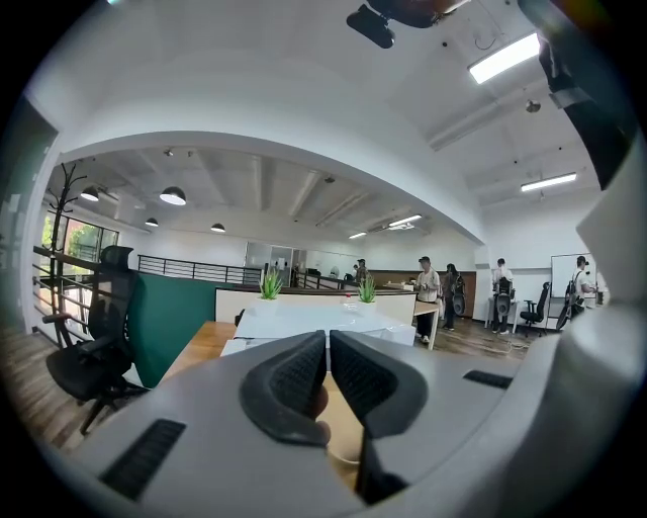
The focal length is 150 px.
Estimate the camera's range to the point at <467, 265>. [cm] About 341.2 cm
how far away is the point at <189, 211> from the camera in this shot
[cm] About 380.4 cm
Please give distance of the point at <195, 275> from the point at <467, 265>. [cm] About 823.4 cm
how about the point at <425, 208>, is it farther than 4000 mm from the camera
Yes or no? No
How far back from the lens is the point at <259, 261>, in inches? About 181.6 in
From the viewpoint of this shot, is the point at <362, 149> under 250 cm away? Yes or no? Yes
